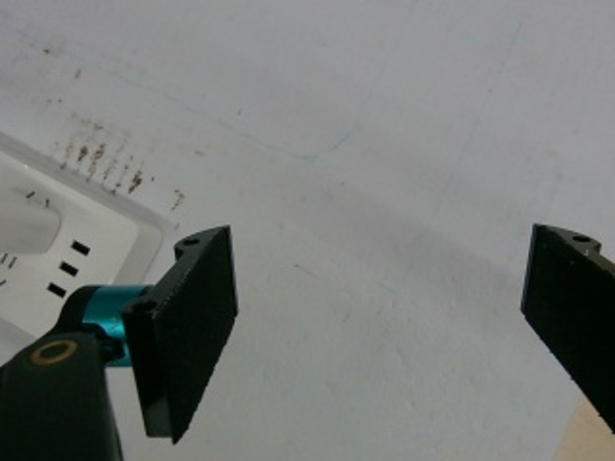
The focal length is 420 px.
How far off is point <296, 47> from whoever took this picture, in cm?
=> Roughly 29.1 cm from the viewpoint.
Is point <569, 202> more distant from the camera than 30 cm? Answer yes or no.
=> no
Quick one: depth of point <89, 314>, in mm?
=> Looks like 79 mm.
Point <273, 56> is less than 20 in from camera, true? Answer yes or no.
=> yes
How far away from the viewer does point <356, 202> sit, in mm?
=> That's 267 mm.
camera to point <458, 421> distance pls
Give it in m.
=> 0.239 m.
